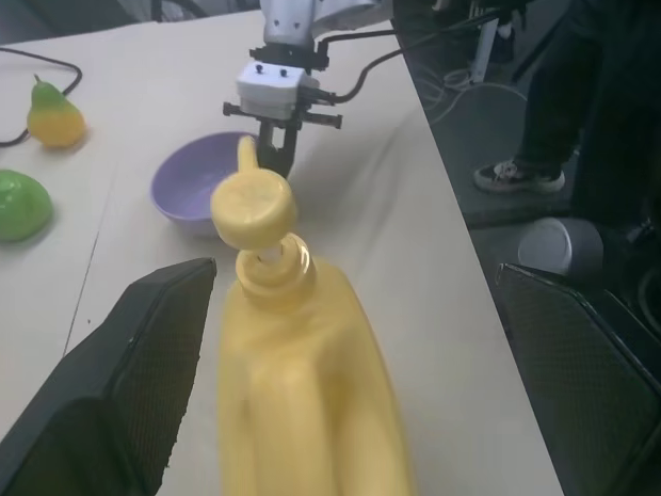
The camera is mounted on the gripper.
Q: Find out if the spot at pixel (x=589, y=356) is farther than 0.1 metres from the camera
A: no
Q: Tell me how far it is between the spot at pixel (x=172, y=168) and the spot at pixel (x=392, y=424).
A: around 0.351 metres
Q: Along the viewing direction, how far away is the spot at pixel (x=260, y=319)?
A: around 0.163 metres
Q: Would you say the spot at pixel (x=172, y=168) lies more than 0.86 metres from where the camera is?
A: no
